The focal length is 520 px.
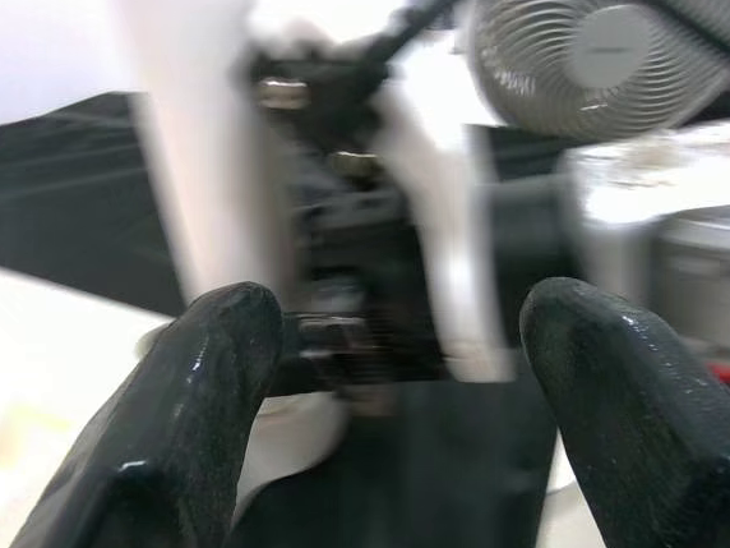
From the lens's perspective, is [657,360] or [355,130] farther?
[355,130]

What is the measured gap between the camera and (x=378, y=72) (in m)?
0.109

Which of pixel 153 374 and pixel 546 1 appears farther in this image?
pixel 546 1

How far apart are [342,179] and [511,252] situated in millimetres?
46

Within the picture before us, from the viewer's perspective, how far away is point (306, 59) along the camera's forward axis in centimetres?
11.4

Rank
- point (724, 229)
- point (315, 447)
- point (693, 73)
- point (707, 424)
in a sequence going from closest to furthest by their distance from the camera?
point (707, 424) < point (724, 229) < point (315, 447) < point (693, 73)

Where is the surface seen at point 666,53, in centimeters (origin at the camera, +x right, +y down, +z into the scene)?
(23.2, -17.0, 39.9)

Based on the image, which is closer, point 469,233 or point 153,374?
point 153,374

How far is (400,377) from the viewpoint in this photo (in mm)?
145

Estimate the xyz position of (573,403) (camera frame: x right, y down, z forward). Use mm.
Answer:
(33, 21, 84)

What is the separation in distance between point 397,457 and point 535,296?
0.136m

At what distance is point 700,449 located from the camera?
56 millimetres

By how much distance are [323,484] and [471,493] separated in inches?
2.23

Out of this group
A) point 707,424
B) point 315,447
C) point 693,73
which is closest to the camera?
point 707,424

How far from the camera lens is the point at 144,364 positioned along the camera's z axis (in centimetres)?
6.9

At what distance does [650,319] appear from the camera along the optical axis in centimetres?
7.1

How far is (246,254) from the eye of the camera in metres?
0.147

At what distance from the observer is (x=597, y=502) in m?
0.076

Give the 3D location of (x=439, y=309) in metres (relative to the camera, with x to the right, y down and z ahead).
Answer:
(0.019, 0.009, 0.129)

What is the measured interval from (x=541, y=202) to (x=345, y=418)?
0.414ft

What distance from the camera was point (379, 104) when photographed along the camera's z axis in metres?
0.114

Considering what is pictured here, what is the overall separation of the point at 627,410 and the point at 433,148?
6.8cm

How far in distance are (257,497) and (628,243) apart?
160 millimetres
